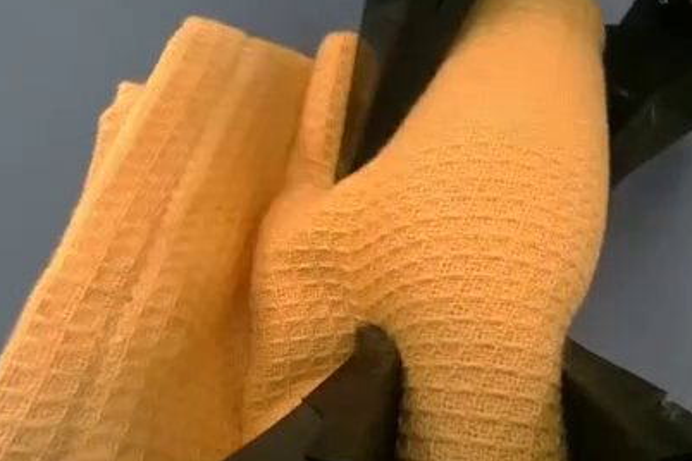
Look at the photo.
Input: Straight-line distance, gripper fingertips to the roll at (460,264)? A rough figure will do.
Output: ~0.03 m.
